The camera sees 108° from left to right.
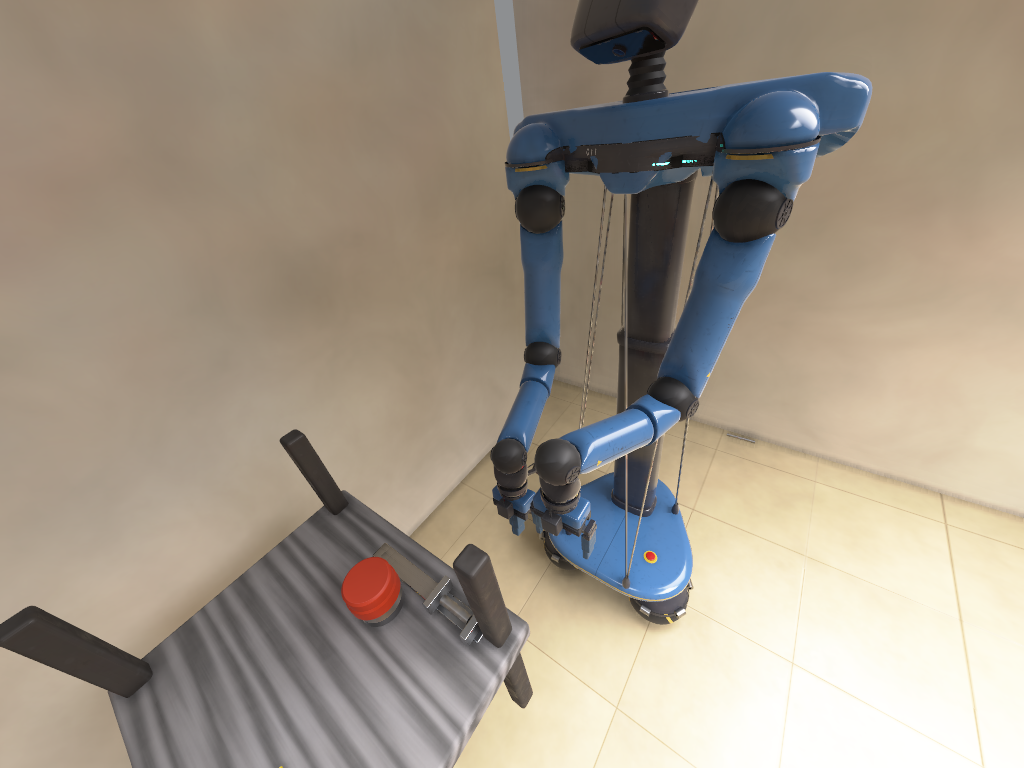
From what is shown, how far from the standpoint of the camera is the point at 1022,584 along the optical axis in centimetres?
140.0

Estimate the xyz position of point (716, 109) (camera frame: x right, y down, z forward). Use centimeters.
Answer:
(33.2, -44.5, 60.8)

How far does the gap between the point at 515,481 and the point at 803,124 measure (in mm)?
758

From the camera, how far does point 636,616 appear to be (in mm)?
1486

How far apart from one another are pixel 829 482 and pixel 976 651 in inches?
27.93

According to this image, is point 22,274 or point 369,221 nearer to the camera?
point 22,274

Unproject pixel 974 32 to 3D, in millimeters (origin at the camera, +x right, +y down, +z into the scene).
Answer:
(1283, -975, 1041)

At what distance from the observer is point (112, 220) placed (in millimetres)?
824

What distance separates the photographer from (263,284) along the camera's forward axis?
1.091 metres

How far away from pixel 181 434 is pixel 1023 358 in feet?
9.004

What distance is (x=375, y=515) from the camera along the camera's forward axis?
3.485 ft

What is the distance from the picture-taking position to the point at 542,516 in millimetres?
660

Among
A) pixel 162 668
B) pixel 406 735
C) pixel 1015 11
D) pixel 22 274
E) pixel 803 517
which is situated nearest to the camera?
pixel 406 735

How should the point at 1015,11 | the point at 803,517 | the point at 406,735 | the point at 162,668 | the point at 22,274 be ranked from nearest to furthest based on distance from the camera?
1. the point at 406,735
2. the point at 22,274
3. the point at 162,668
4. the point at 1015,11
5. the point at 803,517

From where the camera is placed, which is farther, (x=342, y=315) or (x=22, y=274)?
(x=342, y=315)

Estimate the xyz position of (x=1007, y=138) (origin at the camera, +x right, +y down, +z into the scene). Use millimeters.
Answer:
(1457, -722, 1104)

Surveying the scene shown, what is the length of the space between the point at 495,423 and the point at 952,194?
2054mm

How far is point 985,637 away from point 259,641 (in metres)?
2.260

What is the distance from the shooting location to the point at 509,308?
2093 millimetres

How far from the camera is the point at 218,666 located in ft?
2.634

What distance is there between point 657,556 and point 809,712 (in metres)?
0.614

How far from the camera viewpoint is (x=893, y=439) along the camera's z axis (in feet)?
5.616

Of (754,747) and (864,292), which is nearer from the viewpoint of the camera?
(754,747)
